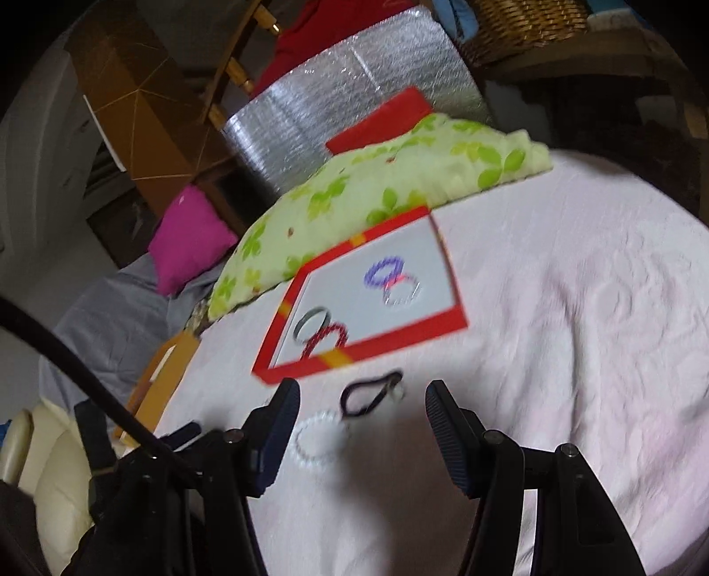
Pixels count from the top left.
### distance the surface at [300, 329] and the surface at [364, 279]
Around 0.120 m.

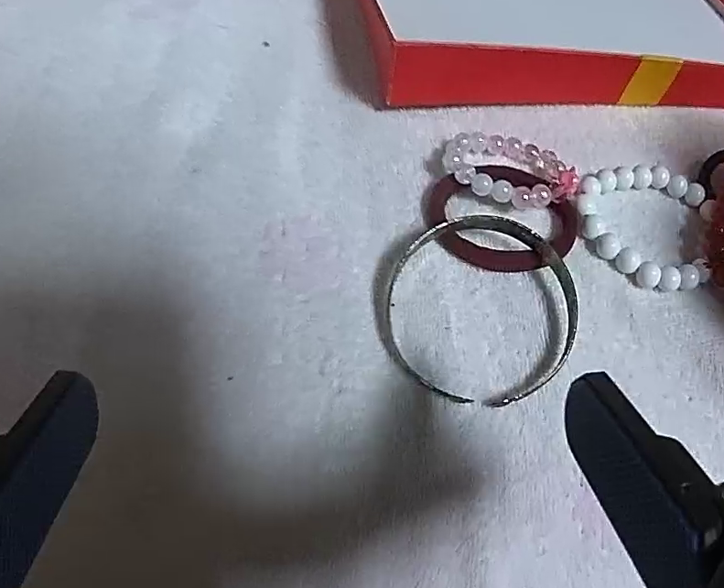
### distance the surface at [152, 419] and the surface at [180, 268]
Around 0.053 m.

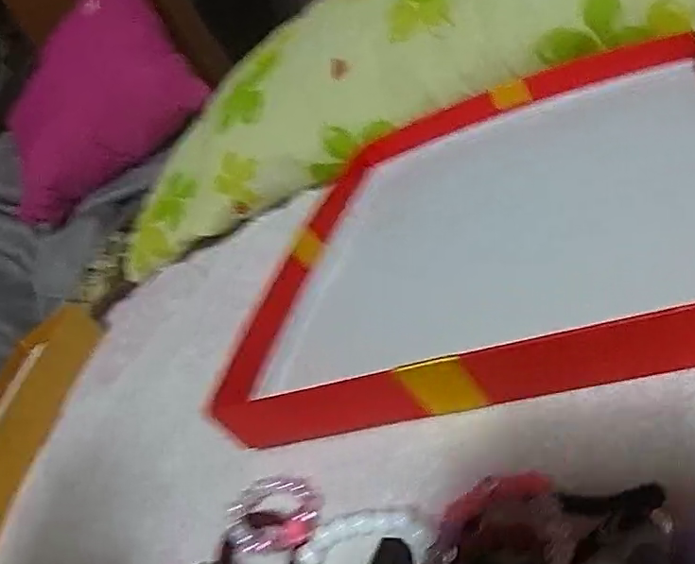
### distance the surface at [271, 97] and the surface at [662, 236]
Around 0.423 m.

